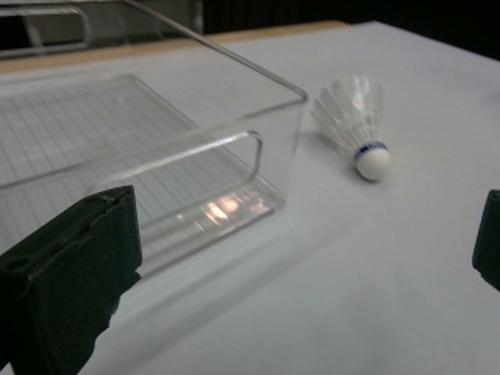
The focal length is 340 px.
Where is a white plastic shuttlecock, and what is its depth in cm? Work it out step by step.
Pixel: (347, 111)
Opposite edges: (344, 78), (355, 166)
Apparent size = √((355 − 344)² + (166 − 78)²) = 89 px
Physical size ≈ 7.2 cm
Distance = focal length × physical size ÷ apparent size = 340 × 7.2 ÷ 89 = 27.5 cm
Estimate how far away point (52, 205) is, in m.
0.117
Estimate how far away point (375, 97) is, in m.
0.277
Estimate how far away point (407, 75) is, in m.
0.459
